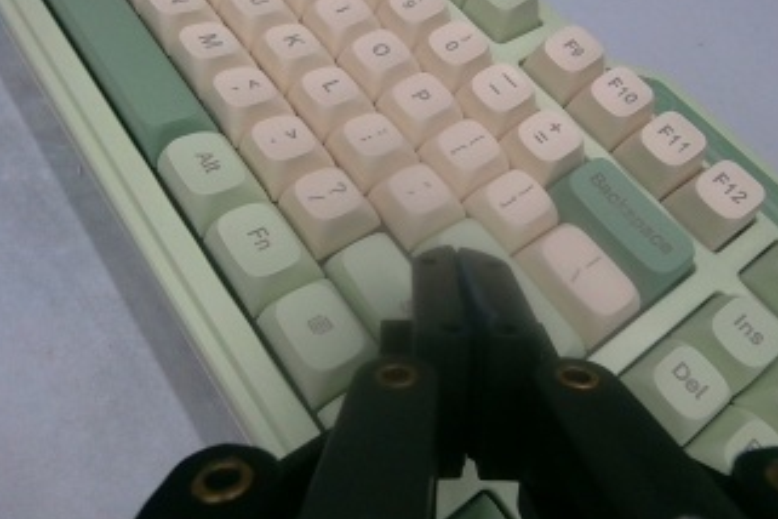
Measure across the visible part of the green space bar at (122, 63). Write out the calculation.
Actual size ≈ 1.8 cm
Edge pixels: (97, 80), (155, 41)
Size in the image = √((155 - 97)² + (80 - 41)²) = 70 px
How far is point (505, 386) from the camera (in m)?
0.076
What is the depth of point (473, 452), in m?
0.080
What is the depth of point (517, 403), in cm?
7.7
